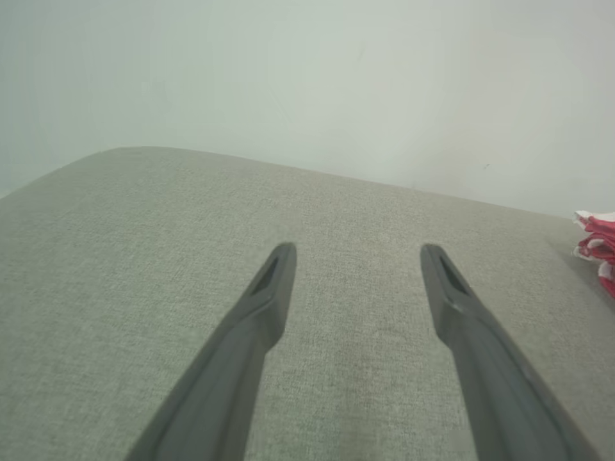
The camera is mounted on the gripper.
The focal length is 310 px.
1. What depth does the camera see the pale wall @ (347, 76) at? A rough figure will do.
51 centimetres
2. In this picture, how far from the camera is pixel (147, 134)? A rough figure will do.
61 centimetres
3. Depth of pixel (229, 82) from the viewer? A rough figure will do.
54 centimetres
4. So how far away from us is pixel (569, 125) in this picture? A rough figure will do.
48 centimetres
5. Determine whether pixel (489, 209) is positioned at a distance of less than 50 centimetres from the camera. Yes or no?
yes
